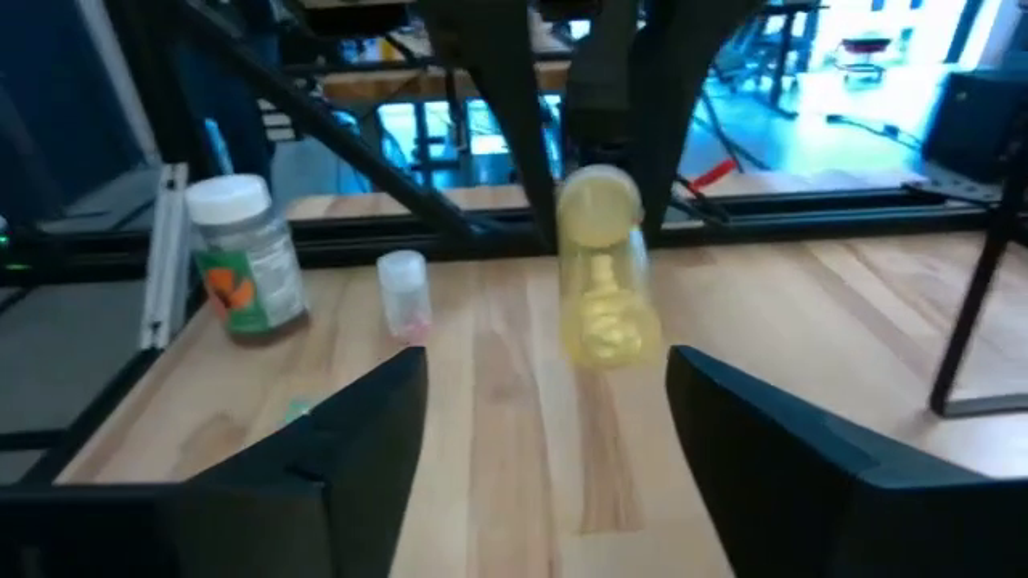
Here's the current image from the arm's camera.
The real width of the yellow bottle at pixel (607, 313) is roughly 2.4 cm.
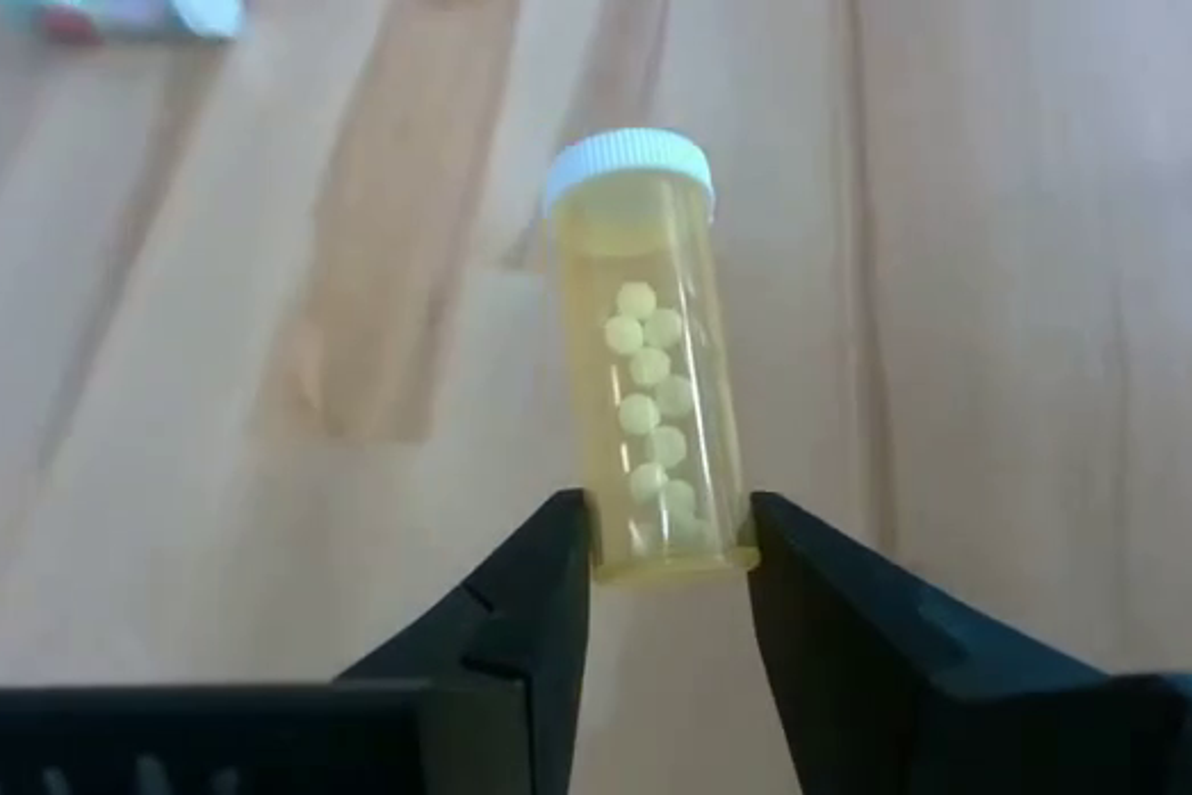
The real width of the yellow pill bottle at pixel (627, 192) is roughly 2.1 cm.
